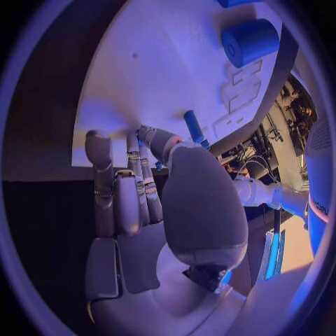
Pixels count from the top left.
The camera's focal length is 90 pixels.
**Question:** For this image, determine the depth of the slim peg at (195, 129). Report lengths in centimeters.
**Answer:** I'd say 11.9 cm.

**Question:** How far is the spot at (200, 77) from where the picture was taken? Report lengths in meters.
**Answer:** Somewhere near 0.089 m.

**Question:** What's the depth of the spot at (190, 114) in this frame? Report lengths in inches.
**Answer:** The spot at (190, 114) sits about 4.9 in away.

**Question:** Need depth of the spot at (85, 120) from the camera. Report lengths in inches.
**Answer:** 3.1 in from the camera.

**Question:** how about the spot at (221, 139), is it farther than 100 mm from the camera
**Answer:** Yes.

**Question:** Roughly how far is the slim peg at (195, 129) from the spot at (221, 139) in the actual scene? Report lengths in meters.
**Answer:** Around 0.288 m.

